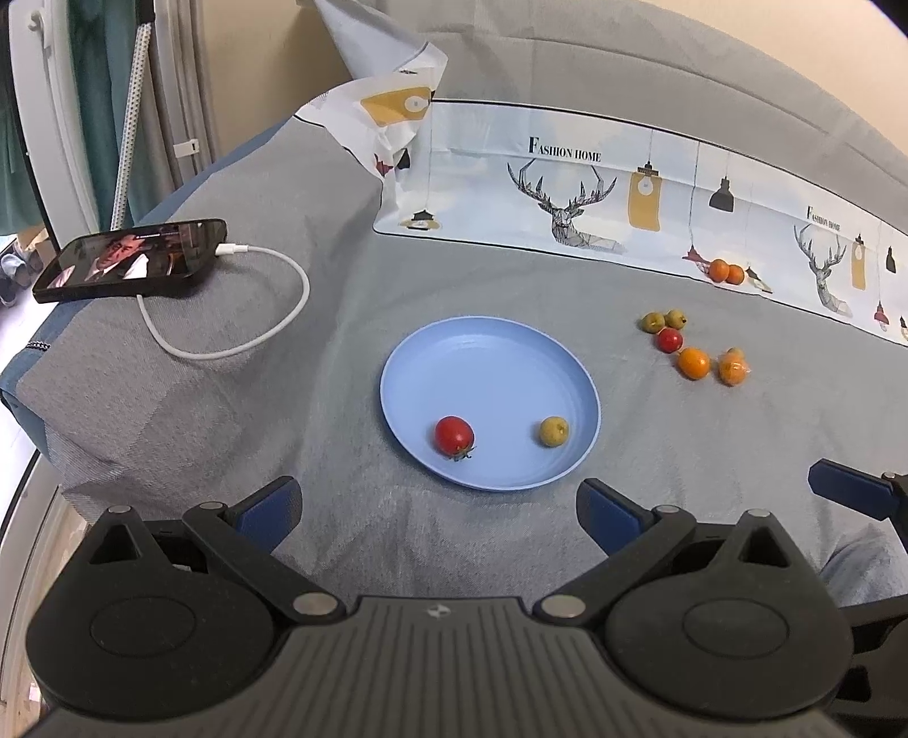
**Someone sees this photo directly on a screen. Which half, left or right, should they look at to find the phone at pixel (131,261)?
a) left
b) right**
a) left

**Relative to the phone at pixel (131,261), does the small yellow-green fruit at pixel (554,430) belong to the background or the foreground of the shot?
a) the foreground
b) the background**
b) the background

**Sweeping your eyes across this photo in one direction, from which side, right or left, should you start so that the wrapped orange at pixel (732,368) is seen before the small yellow-green fruit at pixel (554,430)?
a) right
b) left**
a) right

**To put a marker next to the red tomato at pixel (454,435) on the side nearest the wrapped orange at pixel (732,368), should it go on the right or left of the red tomato at pixel (454,435) in the photo?
a) left
b) right**
b) right

**Does a push to the right in the image carry the phone at pixel (131,261) away from or toward the red tomato at pixel (454,435)?
a) toward
b) away from**
a) toward

